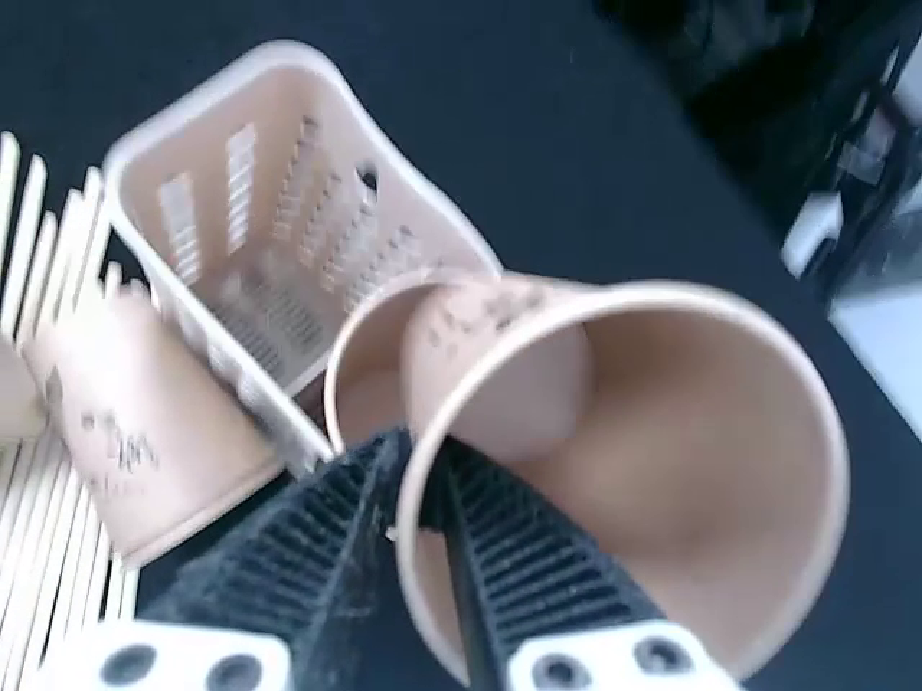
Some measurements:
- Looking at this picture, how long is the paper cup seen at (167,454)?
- 9.5 cm
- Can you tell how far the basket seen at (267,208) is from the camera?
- 28.7 cm
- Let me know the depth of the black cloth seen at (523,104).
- 39.2 cm
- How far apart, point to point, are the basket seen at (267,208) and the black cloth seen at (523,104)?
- 18.2 cm
